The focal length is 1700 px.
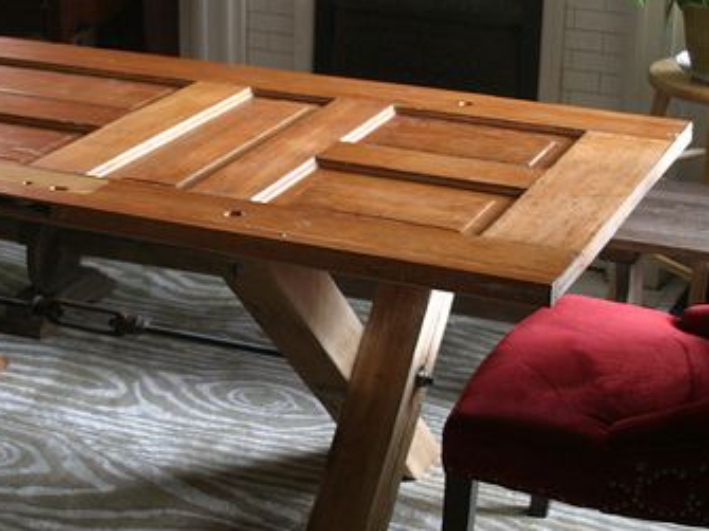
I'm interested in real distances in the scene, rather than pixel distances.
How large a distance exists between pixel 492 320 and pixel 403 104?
3.63 ft

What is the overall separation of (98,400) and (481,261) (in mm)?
1434

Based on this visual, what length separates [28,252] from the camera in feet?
12.1

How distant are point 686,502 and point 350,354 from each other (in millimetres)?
685

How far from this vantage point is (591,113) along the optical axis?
9.31 feet

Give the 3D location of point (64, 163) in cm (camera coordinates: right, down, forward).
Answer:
(-43, -15, 249)

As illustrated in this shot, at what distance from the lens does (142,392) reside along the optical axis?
3.43m

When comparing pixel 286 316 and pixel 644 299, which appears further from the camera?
pixel 644 299

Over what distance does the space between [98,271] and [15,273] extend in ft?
0.67

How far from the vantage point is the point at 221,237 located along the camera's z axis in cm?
225

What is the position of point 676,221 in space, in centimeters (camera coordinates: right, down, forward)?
(63, -9, 336)

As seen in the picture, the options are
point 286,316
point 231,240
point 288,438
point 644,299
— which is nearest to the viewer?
point 231,240

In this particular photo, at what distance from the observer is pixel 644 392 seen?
8.01 feet

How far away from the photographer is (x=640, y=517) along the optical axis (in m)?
2.33

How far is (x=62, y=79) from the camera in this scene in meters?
3.01

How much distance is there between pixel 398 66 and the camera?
4563 mm

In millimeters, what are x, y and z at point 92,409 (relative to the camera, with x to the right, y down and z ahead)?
(-518, 284, 3346)

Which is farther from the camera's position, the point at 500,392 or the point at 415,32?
the point at 415,32

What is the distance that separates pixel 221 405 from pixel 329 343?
713mm

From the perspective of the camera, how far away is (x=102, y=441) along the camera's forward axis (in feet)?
10.5

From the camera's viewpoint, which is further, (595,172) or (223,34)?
(223,34)

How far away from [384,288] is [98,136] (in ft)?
1.68

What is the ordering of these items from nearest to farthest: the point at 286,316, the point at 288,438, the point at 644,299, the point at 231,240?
the point at 231,240, the point at 286,316, the point at 288,438, the point at 644,299
